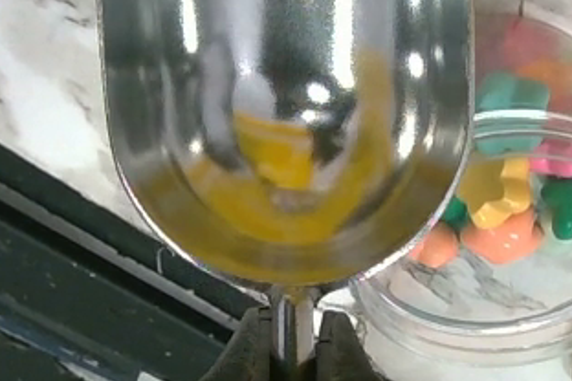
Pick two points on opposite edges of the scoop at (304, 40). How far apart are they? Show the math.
Real span: about 6.2 cm
Opposite edges: (99, 40), (472, 40)
Span in pixels = 472 - 99 = 373 px
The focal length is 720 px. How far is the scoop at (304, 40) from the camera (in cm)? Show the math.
Distance from the camera = focal length * real span / span in pixels = 720 * 6.2 / 373 = 12.0 cm
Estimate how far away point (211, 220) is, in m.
0.121
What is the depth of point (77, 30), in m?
0.220
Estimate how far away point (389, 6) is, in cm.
11.6
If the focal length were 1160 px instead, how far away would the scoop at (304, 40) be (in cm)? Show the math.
Distance from the camera = focal length * real span / span in pixels = 1160 * 6.2 / 373 = 19.3 cm
